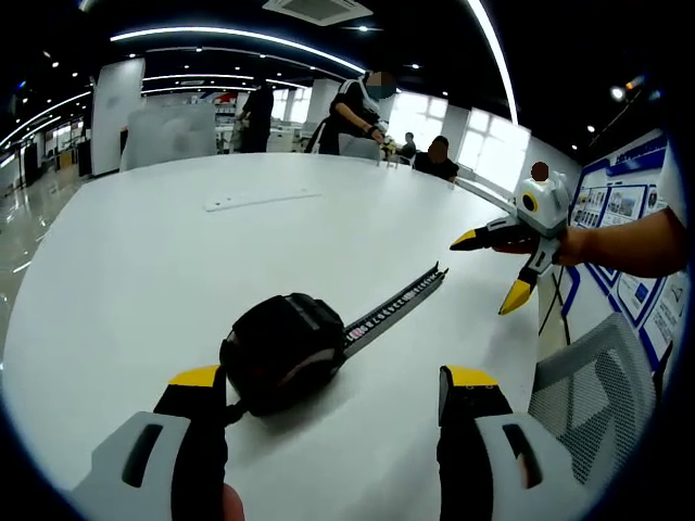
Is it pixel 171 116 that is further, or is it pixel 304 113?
pixel 304 113

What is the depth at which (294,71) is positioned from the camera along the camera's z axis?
4.159m

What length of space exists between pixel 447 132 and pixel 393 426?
6.274 meters

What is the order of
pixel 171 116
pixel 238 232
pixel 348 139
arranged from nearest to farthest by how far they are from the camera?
pixel 238 232 < pixel 171 116 < pixel 348 139

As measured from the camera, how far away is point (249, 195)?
0.476 m

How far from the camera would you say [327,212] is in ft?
1.594

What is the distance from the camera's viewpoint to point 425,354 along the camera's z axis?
8.71 inches

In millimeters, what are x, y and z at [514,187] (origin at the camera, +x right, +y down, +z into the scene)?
(4069, -1827, 4104)

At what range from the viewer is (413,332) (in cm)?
24.6

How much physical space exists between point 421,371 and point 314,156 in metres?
1.154

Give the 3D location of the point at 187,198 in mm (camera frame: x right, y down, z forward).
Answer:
(-347, -148, 414)

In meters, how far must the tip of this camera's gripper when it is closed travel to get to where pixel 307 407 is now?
0.072

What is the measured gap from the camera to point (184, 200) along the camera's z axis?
400 millimetres

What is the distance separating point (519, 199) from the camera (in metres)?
0.234

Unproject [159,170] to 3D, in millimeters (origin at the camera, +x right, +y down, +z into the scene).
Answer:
(-640, -325, 560)

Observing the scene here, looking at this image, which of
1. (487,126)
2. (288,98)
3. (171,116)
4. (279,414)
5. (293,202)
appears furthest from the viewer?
(288,98)

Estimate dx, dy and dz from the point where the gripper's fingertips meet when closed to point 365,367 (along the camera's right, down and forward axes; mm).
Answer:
(18, 37, 81)

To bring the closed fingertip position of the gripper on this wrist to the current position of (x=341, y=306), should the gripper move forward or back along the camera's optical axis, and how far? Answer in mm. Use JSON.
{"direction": "forward", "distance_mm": 143}

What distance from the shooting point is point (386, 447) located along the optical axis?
0.133 meters

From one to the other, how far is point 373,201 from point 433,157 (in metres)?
1.679

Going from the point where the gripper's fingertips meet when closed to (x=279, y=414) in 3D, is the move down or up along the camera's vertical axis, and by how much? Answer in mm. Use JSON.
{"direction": "down", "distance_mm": 55}

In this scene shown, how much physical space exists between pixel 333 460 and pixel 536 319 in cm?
43.0

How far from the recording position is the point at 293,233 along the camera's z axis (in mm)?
373

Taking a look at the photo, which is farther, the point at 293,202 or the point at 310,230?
the point at 293,202

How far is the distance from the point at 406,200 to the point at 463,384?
0.731 meters

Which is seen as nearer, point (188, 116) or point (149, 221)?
point (149, 221)

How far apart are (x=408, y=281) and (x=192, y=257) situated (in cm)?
31.0
